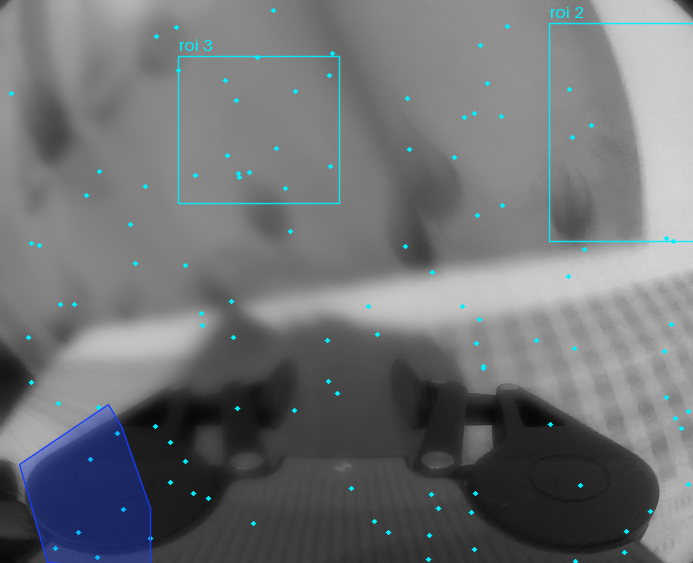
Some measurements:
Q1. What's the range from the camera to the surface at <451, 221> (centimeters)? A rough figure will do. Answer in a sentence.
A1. The image puts the surface at <451, 221> at a depth of 24 cm.

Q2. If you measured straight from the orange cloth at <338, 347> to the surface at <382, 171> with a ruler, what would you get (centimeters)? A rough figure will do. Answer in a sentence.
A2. distance from the orange cloth at <338, 347> to the surface at <382, 171> is roughly 15 cm

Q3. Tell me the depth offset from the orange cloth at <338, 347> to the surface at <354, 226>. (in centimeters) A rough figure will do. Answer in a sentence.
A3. Depth-wise, the surface at <354, 226> exceeds the orange cloth at <338, 347> by 4 cm.

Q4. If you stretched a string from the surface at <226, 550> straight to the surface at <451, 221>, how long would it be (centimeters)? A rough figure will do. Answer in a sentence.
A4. Taking depth into account, the surface at <226, 550> and the surface at <451, 221> are 25 cm apart.

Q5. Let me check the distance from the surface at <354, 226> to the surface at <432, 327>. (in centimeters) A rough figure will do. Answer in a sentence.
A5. A straight line from the surface at <354, 226> to the surface at <432, 327> would be 12 cm long.

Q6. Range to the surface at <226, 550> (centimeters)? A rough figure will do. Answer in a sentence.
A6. Looking through the camera, the surface at <226, 550> is about 4 cm away.

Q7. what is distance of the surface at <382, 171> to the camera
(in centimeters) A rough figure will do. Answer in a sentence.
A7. From the lens, the surface at <382, 171> is about 26 cm away.

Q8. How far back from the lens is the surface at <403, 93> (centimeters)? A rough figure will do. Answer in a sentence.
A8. By my estimate, the surface at <403, 93> is 18 cm from the camera.

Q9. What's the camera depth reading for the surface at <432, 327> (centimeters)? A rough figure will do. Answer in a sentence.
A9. In camera coordinates, the surface at <432, 327> has a depth of 24 cm.

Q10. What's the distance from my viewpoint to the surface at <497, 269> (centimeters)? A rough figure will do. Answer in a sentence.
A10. The distance from the camera to the surface at <497, 269> is 26 cm.

